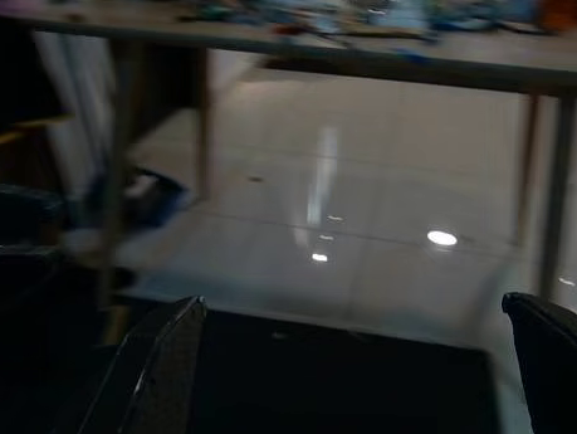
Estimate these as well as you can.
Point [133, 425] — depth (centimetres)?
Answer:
7.1cm
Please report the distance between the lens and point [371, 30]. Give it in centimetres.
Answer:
89.9cm
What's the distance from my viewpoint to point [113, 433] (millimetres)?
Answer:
68mm
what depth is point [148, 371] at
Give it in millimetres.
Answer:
79mm
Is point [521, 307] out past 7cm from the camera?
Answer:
Yes
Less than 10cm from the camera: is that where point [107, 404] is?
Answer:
Yes
